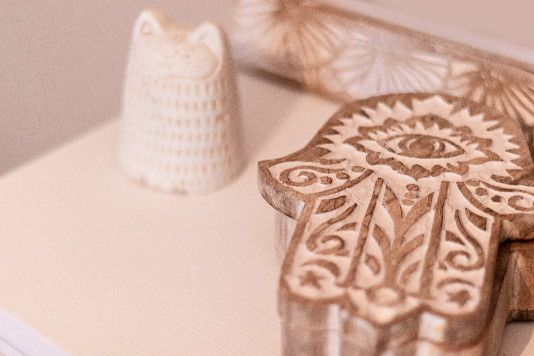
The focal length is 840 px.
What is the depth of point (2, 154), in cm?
54.5
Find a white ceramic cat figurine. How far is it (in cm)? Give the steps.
Position in the image: (180, 107)
Edges: (167, 17), (186, 192)
Apparent span = √((186 - 167)² + (192 - 17)²) = 176 px
Actual span ≈ 8.0 cm
Distance from the camera = focal length × actual span / apparent span = 840 × 8.0 / 176 = 38.2 cm
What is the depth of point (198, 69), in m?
0.371
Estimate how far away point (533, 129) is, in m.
0.395
